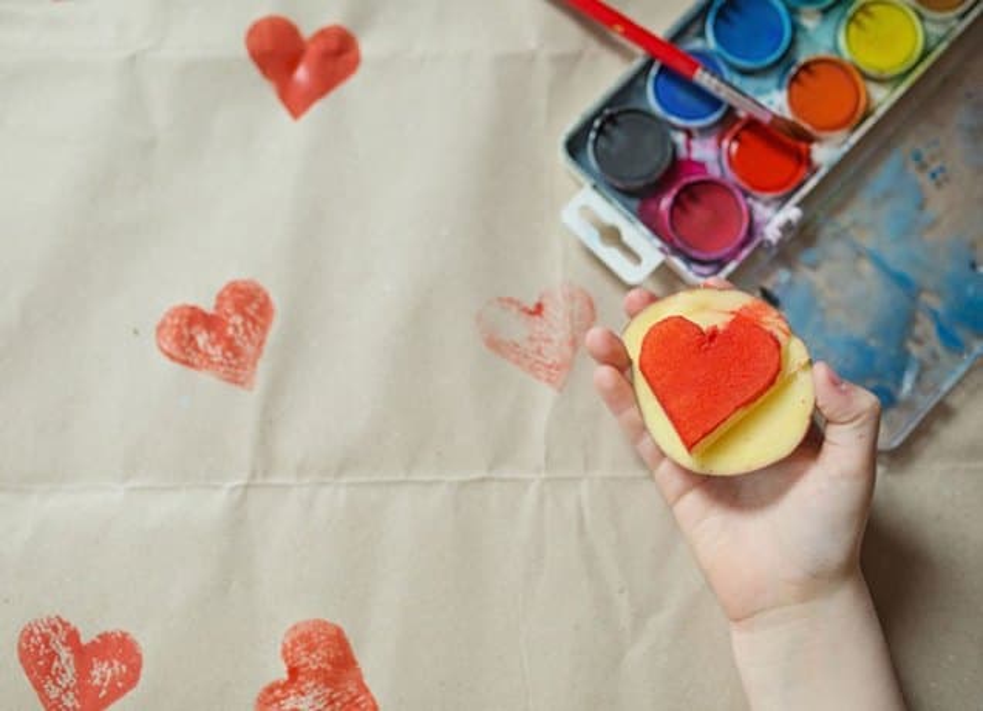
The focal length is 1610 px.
Operator: Depth ordering question: the surface at (962, 42) in front of the potato half relative to the camera?
Robot: No.
Operator: Is the surface at (534, 277) more than 220 millimetres from where the picture was taken?
Robot: Yes.
Operator: Camera-to-surface at (351, 360) range (mm)?
Robot: 529
Operator: Distance of the surface at (51, 30) from the lens (mm)?
Robot: 551
